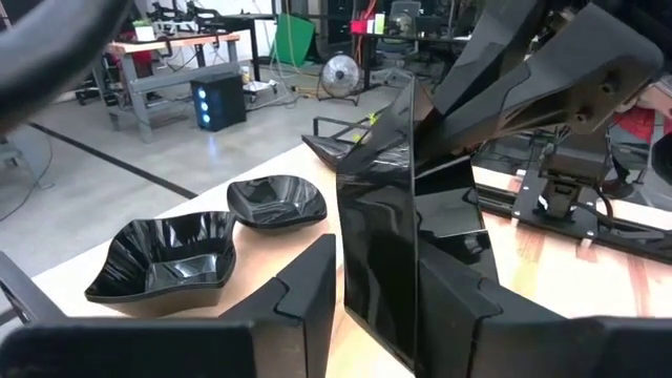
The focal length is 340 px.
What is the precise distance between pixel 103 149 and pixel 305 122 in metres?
1.84

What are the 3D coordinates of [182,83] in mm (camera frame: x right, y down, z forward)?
(-1478, -1033, 3206)

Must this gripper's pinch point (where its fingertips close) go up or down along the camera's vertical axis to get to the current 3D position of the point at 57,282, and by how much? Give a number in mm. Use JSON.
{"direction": "down", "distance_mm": 51}

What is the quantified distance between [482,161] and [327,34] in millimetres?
3367

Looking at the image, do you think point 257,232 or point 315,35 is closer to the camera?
point 257,232

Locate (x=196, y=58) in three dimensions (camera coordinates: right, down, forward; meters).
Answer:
(-1.478, -1.404, 3.537)

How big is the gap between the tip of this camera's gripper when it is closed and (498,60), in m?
0.09

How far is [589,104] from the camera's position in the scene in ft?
0.40

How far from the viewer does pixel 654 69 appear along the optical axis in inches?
4.02

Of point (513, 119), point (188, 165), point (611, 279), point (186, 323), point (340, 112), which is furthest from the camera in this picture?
point (340, 112)

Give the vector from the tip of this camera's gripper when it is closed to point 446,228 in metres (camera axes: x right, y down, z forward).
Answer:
(0.034, -0.005, 0.027)

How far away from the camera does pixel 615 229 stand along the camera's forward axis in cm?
53.1

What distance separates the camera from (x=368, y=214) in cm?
10.3

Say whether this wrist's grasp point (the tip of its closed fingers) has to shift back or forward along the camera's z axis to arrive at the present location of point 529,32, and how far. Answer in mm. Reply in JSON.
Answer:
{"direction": "forward", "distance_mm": 23}

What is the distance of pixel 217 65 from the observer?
3494 millimetres

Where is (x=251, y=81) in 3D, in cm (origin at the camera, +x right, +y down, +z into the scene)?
(-105.1, -134.6, 411.4)

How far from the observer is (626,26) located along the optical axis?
108mm

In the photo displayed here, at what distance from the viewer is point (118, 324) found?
3.5 cm

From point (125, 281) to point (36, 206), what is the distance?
259.7 centimetres

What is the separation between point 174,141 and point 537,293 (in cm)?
325.2

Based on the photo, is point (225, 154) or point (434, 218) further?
point (225, 154)

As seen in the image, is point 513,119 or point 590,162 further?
point 590,162

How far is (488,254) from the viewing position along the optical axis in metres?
0.13

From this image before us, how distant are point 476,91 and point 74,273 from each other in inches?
12.51

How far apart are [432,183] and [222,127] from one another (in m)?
3.48

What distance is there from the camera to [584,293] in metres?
0.45

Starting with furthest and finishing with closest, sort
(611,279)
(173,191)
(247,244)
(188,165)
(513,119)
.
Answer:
(188,165) > (173,191) > (611,279) > (247,244) > (513,119)
